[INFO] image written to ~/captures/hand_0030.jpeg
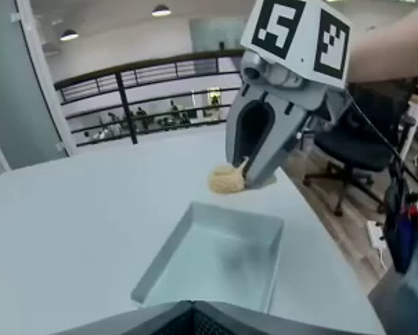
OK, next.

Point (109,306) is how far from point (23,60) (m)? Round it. They're about 2.21m apart.
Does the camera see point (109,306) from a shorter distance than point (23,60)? yes
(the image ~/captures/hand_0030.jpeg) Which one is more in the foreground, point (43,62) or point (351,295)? Point (351,295) is closest.
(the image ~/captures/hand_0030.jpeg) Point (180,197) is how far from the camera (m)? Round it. 0.41m from the camera.
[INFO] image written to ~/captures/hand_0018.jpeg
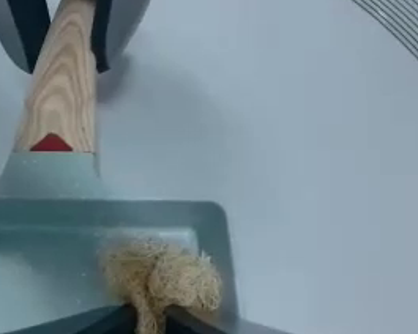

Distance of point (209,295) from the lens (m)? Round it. Approximately 0.11m.
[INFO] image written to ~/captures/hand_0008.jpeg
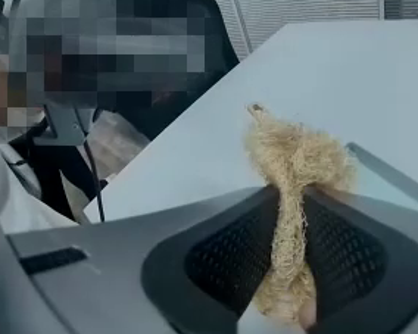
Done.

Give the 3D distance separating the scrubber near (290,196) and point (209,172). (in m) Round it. ~0.31m
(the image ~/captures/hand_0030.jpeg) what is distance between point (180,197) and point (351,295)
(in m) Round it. Around 0.33m, point to point.
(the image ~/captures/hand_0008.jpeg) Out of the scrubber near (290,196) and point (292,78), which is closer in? It looks like the scrubber near (290,196) is nearer.
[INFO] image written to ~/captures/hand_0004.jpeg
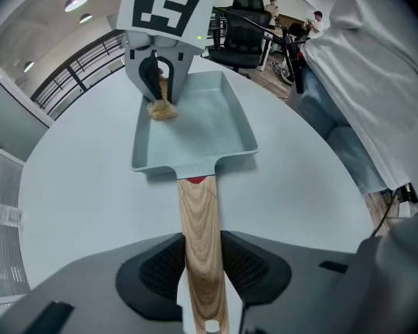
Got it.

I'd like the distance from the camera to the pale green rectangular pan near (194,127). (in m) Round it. About 0.18m from the camera.
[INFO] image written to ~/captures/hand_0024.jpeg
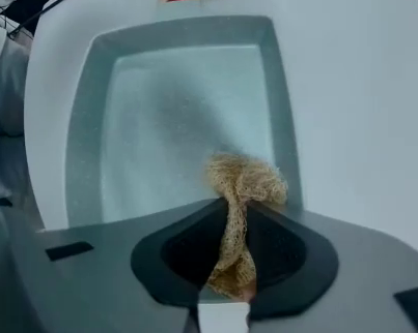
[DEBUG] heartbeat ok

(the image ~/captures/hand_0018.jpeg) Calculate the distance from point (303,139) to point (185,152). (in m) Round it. About 0.10m apart.
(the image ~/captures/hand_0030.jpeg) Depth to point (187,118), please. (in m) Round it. About 2.85m.
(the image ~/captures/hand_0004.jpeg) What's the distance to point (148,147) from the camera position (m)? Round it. Looks like 0.17m.
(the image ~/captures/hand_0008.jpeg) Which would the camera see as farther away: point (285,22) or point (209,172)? It would be point (285,22).
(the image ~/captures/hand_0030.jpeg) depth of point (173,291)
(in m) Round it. Depth: 0.24m.
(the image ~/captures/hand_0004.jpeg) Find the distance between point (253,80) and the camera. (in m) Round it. 1.53m or so.
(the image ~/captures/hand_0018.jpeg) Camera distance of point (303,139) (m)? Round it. Around 0.19m.
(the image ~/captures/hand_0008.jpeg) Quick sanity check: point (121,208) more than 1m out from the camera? no
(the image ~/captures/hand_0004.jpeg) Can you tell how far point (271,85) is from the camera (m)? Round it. About 1.50m.
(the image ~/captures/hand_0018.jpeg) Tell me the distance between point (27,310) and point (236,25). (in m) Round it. Just about 0.30m.
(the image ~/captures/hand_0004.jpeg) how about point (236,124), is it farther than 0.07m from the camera yes
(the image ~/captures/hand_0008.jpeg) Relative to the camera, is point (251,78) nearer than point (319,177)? no
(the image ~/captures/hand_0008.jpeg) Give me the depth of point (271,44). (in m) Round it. It's 0.68m away.
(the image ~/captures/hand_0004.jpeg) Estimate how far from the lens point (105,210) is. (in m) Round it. Its depth is about 0.13m.
